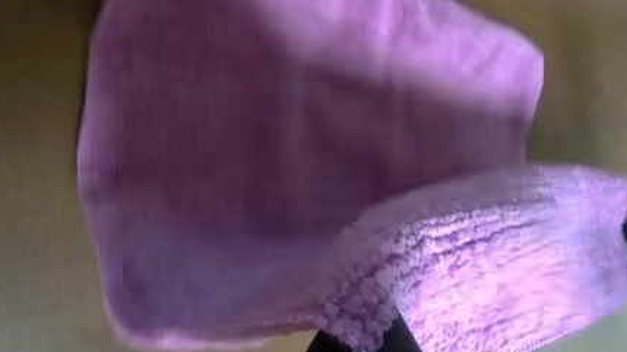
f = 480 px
Q: depth of the spot at pixel x=561, y=69
(Unit: centimetres) Reply in plain English.
A: Approximately 39.1 centimeters.
Q: What's the depth of the spot at pixel x=50, y=313 in this frame, in centimetres? Reply in plain English.
A: It's about 16.6 centimeters away.
Q: How far would I have to move to get from the spot at pixel x=34, y=199 to the spot at pixel x=599, y=28 in a straight line, in centimetres? Reply in plain English.
A: It comes to 49.2 centimeters.
Q: Say the depth of the spot at pixel x=298, y=119. (Unit: centimetres) Reply in plain English.
A: 21.5 centimeters or so.
Q: How far back is the spot at pixel x=222, y=305 relative to the spot at pixel x=34, y=199, as seen by the camera, in centimetres? Reply in plain English.
A: 3.5 centimeters farther.
Q: Could you tell me how far apart the spot at pixel x=561, y=69 and the spot at pixel x=222, y=305 really are, in centimetres? Reply in plain English.
A: roughly 35.1 centimeters
Q: How far is the spot at pixel x=599, y=28 from me, looking through this camera, in centimetres? Reply in plain English.
A: Roughly 44.0 centimeters.
Q: What is the distance between the camera and the spot at pixel x=193, y=113, in centimetres? Reply in plain English.
A: About 18.6 centimeters.
